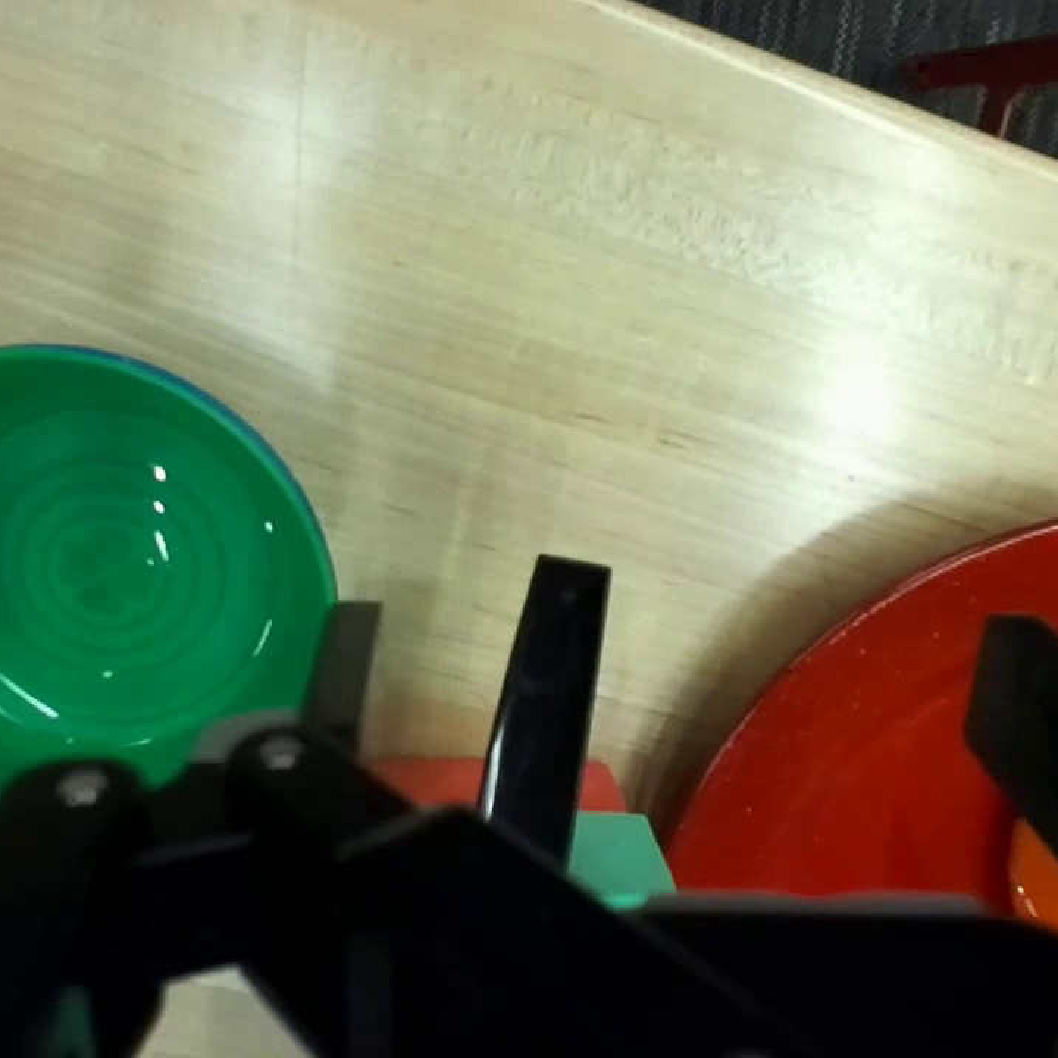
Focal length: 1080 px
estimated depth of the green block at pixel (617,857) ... 251 millimeters
